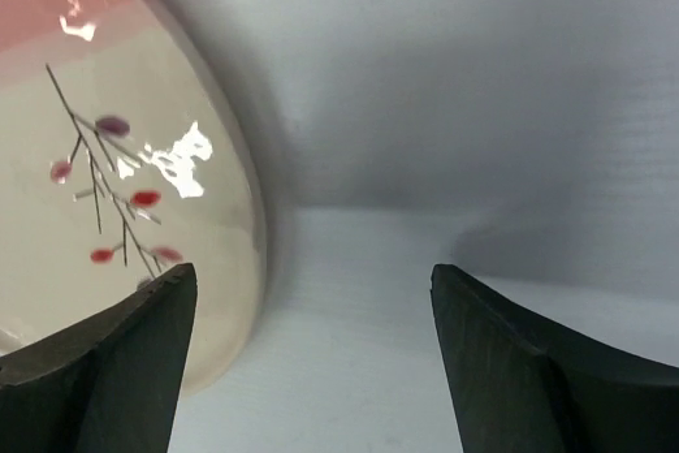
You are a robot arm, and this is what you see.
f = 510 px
**What distance is the pink-and-cream plate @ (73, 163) from the robot's fingertips?
[a] 0.215 metres
[b] 0.101 metres
[c] 0.047 metres
[d] 0.458 metres**
b

